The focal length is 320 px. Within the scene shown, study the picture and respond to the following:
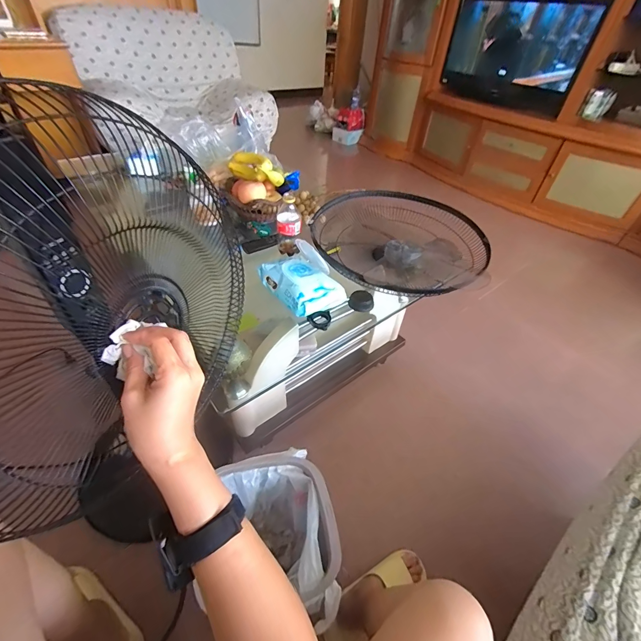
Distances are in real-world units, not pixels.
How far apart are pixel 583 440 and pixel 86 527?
1736 mm

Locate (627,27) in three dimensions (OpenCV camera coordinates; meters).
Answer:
(1.664, -1.587, 1.745)

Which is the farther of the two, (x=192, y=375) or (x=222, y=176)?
(x=222, y=176)

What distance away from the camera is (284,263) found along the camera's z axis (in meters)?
0.720

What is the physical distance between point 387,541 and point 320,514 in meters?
0.316

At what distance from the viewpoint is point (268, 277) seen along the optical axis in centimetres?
72.6

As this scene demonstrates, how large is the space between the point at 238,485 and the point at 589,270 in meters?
2.529

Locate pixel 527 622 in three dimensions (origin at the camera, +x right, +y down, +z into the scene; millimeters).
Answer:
(306, 446, 476)

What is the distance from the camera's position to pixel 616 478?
23.76 inches

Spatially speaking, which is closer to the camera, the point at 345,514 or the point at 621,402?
the point at 345,514

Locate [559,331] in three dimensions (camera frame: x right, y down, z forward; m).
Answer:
(1.162, 0.052, 1.568)

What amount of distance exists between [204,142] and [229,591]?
1.216m

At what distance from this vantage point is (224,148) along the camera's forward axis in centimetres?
112.1

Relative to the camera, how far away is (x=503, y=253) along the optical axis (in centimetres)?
241.9

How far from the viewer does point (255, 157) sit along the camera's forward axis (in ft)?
3.173

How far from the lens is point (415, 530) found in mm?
806

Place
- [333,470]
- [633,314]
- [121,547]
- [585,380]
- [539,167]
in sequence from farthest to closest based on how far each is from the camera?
[539,167] → [633,314] → [585,380] → [333,470] → [121,547]

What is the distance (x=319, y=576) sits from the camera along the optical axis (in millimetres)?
530

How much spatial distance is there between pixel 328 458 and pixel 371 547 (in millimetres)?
245

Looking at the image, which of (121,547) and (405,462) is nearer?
(121,547)

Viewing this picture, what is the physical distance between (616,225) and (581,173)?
0.389 metres

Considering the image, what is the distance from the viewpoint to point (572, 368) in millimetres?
1487

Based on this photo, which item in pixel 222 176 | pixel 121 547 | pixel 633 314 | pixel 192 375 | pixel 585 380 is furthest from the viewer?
pixel 633 314
